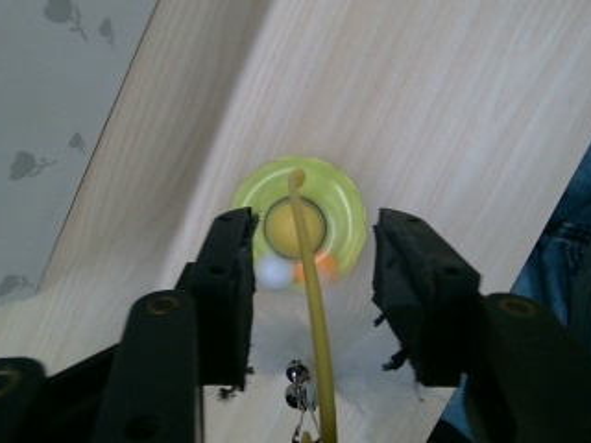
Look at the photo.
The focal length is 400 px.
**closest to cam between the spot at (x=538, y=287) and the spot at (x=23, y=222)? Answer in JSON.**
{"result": "spot at (x=23, y=222)"}

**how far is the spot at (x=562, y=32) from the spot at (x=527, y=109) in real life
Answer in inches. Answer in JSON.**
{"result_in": 2.1}

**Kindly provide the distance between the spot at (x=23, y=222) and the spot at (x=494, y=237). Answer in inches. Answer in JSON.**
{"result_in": 12.6}

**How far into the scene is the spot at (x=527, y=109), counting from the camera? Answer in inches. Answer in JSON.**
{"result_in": 10.9}

